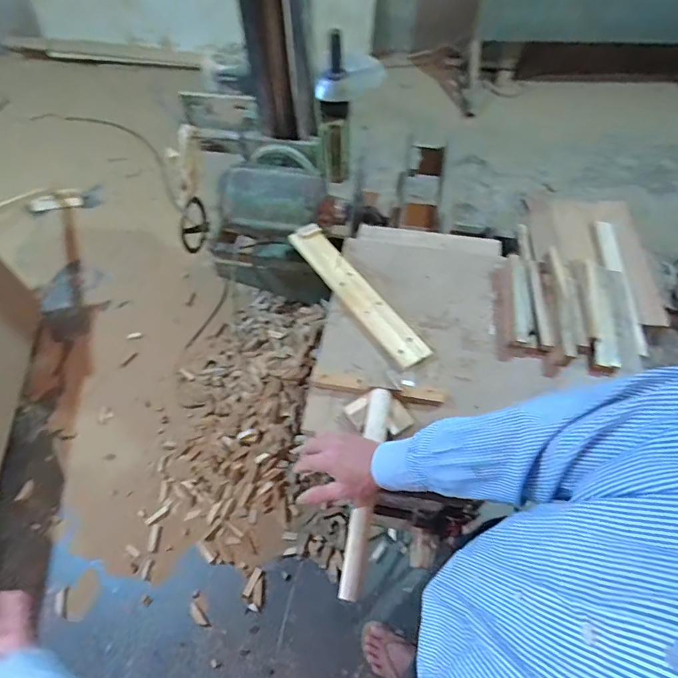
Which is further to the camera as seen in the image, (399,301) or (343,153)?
(343,153)

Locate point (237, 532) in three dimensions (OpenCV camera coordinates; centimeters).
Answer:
(-34.1, 65.0, 146.8)

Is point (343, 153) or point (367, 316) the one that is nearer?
point (367, 316)

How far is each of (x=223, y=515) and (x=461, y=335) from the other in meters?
1.066

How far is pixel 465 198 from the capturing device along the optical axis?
2.531m

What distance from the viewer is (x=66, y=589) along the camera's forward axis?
141.0 cm

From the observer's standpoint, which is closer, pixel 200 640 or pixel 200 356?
pixel 200 640

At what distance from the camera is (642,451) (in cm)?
43.0

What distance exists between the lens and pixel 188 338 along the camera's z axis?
192.2 cm

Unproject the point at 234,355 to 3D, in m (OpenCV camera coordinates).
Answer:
(-0.422, 0.066, 1.758)

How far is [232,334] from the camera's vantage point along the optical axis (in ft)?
6.270

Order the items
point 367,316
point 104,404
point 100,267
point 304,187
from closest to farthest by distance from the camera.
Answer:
point 367,316, point 304,187, point 104,404, point 100,267

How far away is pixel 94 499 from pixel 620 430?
1662 millimetres

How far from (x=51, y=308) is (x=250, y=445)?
4.207ft

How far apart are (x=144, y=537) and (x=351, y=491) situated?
1148 mm

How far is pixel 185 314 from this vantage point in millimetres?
1984

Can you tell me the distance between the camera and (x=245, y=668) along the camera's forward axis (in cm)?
129.3

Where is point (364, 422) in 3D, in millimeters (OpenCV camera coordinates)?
(46, 150, 782)

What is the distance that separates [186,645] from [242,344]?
39.84 inches

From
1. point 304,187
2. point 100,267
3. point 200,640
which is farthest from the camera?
point 100,267

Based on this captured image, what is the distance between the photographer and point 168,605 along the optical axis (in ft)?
4.499

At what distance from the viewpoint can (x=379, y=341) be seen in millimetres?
871

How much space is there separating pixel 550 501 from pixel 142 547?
1431 millimetres
